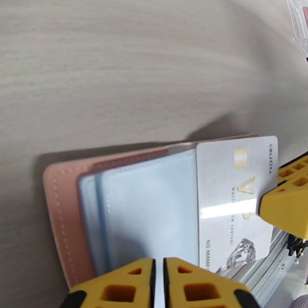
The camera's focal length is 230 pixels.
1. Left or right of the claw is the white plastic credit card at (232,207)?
right
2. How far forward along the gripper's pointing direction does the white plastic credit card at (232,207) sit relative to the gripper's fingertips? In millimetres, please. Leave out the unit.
39
